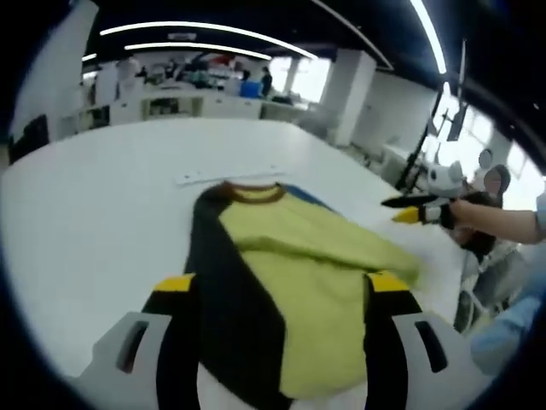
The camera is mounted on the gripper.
| point (225, 110) camera depth | 2.013 m |
| point (275, 259) vs point (197, 164) farther | Point (197, 164) |
| nearest to cam (point (368, 132)|point (221, 107)) | Point (221, 107) |
| viewer distance to point (386, 278) | 0.097 m |
